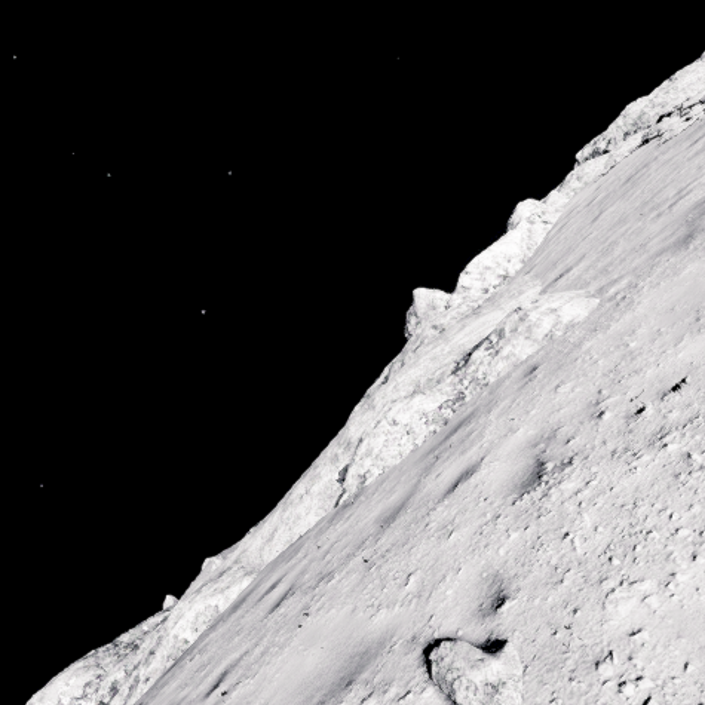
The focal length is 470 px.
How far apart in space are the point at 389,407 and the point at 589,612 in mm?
6904

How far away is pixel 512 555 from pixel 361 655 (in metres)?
1.49

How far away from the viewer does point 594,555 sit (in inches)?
123

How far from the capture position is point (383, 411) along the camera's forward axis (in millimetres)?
9705

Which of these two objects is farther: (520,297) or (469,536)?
(520,297)

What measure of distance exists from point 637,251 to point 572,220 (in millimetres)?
11594

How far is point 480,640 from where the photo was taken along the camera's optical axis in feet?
10.0

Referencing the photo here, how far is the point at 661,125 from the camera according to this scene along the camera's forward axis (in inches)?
932

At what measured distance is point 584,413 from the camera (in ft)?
15.7

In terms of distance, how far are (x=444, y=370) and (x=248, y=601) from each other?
5709mm

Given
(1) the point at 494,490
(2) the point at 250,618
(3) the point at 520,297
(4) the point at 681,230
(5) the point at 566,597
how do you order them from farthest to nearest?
(3) the point at 520,297 > (4) the point at 681,230 > (2) the point at 250,618 > (1) the point at 494,490 > (5) the point at 566,597

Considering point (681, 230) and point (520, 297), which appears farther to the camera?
point (520, 297)

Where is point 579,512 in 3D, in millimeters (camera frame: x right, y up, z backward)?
(1640, -1182, -3567)

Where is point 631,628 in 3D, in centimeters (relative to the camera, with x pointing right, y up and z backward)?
(144, -145, -254)

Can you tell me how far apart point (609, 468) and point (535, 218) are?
2124cm

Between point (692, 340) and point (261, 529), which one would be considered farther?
point (261, 529)

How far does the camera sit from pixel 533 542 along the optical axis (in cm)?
358

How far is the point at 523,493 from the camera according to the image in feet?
13.8

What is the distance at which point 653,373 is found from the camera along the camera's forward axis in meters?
4.64

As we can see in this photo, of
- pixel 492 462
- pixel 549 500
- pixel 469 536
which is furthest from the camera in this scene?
pixel 492 462

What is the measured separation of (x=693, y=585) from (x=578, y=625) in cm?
62

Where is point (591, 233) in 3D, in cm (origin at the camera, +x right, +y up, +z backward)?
(647, 319, -1387)

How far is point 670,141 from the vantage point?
19.0 metres
